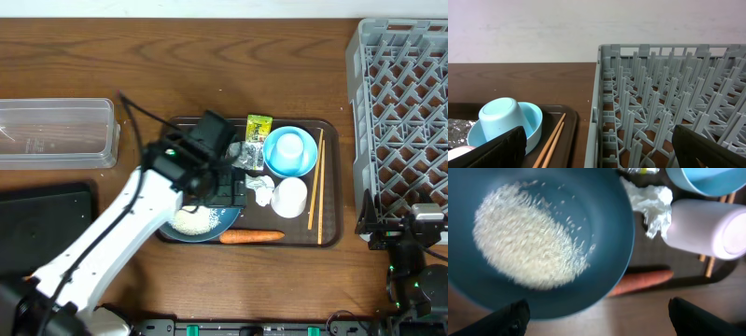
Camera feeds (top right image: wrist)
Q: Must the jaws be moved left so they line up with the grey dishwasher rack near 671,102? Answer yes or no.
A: No
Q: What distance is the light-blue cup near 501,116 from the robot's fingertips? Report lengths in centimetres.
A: 20.3 cm
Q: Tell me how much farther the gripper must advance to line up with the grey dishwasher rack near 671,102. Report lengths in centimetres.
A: 21.7 cm
